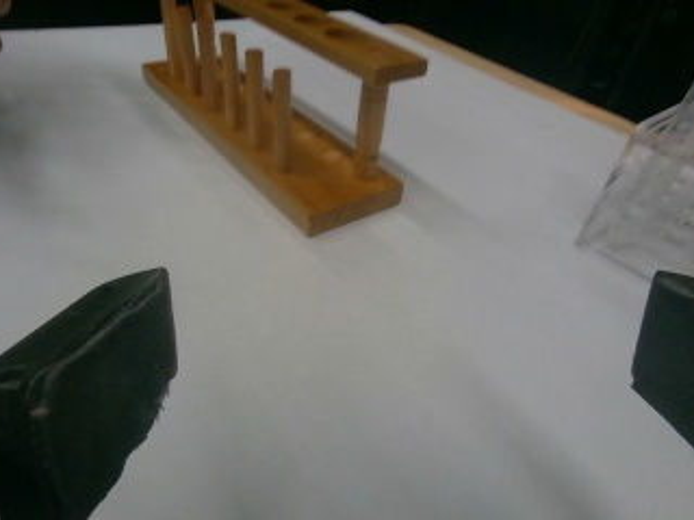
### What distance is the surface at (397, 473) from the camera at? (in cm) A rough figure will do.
roughly 16 cm

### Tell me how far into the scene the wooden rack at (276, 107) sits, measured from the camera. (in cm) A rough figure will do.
roughly 25 cm

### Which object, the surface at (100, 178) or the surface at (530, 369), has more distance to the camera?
the surface at (100, 178)

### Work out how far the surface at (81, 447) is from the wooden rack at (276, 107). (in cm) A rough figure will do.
roughly 21 cm

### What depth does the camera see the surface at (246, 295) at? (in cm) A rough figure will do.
roughly 22 cm

